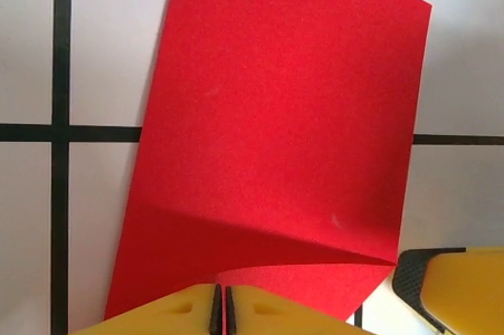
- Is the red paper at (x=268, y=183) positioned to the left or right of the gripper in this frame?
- Right.
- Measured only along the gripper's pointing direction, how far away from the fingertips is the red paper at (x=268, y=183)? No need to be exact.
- 4 cm.
